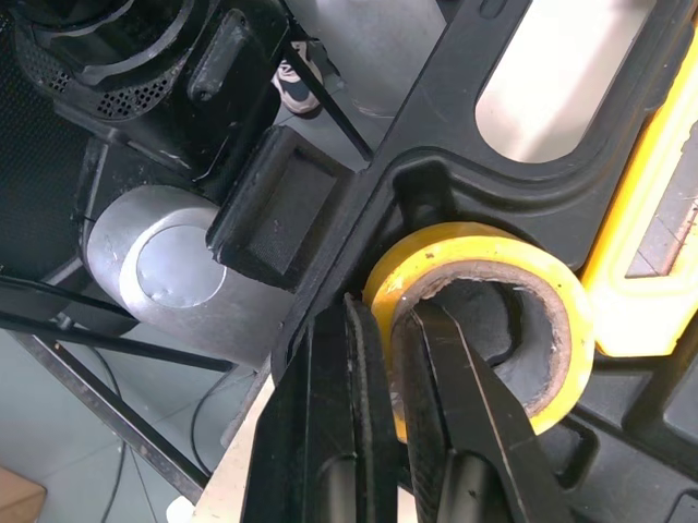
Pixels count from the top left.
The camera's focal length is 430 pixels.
Need depth of the tape roll at (490, 241) from the camera. Measure in centimeters. 8.6 centimeters
Quick one: depth of the point at (254, 29)? Measure in centimeters. 21.8 centimeters
I want to know how far the point at (374, 355) is from the camera. Measure in centimeters. 7.1 centimeters
Depth check: which is nearer the camera, the point at (155, 223) or the point at (528, 298)? the point at (528, 298)
Give the depth of the point at (471, 251) relative to the camera. Measure in centimeters. 8.7 centimeters
Estimate the true distance between the tape roll at (490, 241) and the point at (374, 355). Measure in centimeters. 3.5 centimeters
